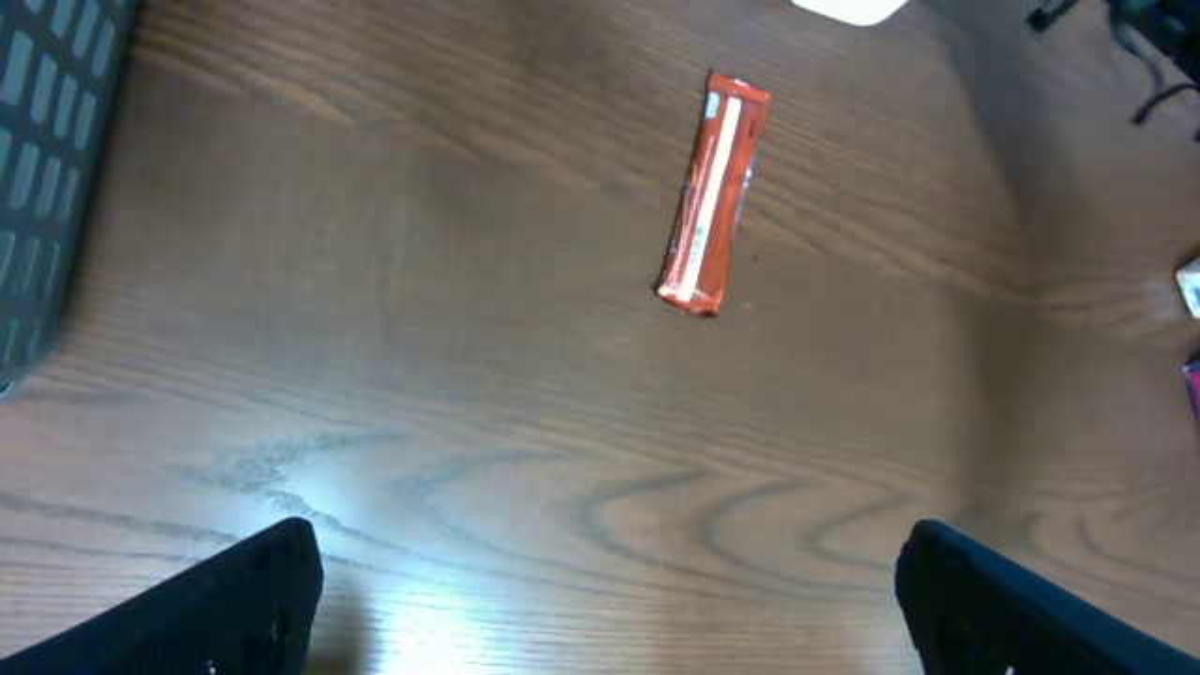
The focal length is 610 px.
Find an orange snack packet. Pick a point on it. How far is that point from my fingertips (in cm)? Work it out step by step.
Where the fingertips would meet: at (598, 554), depth: about 9.5 cm
Orange snack packet: at (694, 280), depth: about 44.2 cm
Ahead = object depth - fingertip depth = 44.2 - 9.5 = 34.7 cm
Right of the fingertips: about 6.6 cm
Down from the fingertips: about -7.6 cm
Distance = sqrt(ahead^2 + right^2 + down^2) = sqrt(34.7^2 + 6.6^2 + (-7.6)^2) = 36.1 cm
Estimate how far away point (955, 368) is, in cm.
52.8
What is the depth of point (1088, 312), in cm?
58.0
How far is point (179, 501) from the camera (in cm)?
34.8
